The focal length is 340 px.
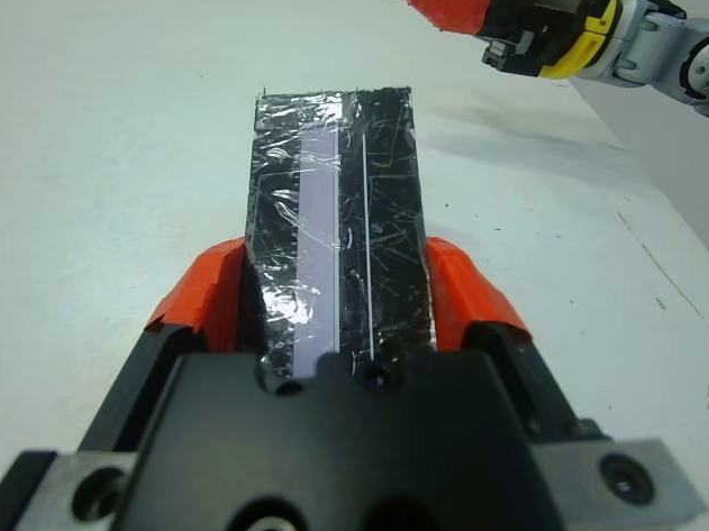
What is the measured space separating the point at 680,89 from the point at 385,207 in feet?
0.86

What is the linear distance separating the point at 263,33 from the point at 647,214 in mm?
413

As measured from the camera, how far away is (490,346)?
0.262 feet

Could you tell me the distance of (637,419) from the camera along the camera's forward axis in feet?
0.42

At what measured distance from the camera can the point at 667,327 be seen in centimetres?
16.4

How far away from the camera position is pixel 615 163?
27.6cm

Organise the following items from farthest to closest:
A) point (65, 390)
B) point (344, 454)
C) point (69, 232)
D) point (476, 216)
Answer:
point (476, 216) → point (69, 232) → point (65, 390) → point (344, 454)

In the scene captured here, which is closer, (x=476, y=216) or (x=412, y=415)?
(x=412, y=415)

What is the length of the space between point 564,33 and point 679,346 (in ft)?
0.64

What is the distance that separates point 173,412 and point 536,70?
0.964 feet

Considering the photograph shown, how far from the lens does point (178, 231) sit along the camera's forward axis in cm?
16.0

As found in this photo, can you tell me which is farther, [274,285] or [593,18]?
[593,18]

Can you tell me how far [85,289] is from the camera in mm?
130

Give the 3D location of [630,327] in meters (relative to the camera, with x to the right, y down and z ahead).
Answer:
(0.126, 0.028, 0.160)

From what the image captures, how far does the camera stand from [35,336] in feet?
0.38

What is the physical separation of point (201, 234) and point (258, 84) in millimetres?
193

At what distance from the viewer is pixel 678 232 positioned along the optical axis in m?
0.22

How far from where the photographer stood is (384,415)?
50 mm

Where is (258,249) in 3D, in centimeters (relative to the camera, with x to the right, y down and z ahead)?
(-3.2, -0.5, 11.3)

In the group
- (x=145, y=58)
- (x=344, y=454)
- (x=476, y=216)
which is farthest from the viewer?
(x=145, y=58)

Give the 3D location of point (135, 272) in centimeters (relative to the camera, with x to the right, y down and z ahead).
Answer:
(-9.4, 0.3, 14.0)

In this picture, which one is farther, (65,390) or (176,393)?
(65,390)
